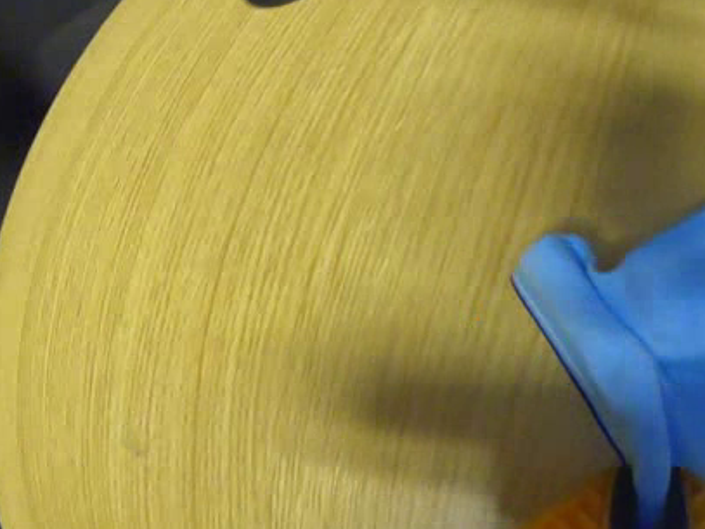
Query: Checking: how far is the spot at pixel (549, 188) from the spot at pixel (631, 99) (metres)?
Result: 0.044 metres
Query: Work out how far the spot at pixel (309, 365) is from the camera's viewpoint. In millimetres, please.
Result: 183 millimetres
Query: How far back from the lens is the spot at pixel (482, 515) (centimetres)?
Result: 14.7 centimetres
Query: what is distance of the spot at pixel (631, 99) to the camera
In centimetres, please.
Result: 15.5 centimetres
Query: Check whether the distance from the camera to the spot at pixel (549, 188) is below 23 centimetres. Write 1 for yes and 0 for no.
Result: 1
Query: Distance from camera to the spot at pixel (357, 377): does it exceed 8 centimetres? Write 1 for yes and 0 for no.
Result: 1
